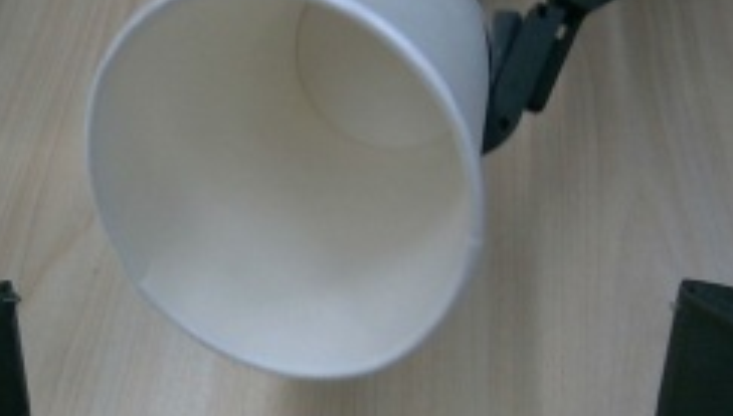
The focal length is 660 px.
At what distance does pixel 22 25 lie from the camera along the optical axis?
0.267 m

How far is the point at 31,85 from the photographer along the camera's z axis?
250 millimetres

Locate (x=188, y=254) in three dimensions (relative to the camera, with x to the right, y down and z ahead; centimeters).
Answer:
(-3.7, 1.0, 13.3)

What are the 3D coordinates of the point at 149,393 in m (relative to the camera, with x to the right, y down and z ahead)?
(-0.065, 0.055, 0.186)

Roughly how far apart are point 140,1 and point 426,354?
190 mm

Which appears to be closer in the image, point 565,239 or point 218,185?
point 218,185

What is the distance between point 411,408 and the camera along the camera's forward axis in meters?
0.184

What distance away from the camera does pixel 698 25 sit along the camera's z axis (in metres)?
0.256

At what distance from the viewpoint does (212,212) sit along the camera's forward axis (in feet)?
0.456

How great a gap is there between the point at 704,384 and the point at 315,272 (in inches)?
3.19

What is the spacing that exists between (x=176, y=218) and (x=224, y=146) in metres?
0.020

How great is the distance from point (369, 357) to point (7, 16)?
24.2 centimetres

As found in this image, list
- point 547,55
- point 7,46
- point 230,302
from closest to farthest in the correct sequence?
1. point 230,302
2. point 547,55
3. point 7,46

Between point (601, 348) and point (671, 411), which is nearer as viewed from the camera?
point (671, 411)

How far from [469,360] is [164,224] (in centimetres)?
10.2

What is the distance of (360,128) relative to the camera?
0.543 ft

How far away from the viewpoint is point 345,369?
4.74 inches

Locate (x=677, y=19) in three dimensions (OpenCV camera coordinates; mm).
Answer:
(112, -68, 258)

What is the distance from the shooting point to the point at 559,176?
0.224 m

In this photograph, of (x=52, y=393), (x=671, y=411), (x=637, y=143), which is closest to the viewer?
(x=671, y=411)

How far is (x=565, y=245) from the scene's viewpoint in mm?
210

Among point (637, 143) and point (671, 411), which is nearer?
point (671, 411)

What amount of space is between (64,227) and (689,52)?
228 millimetres
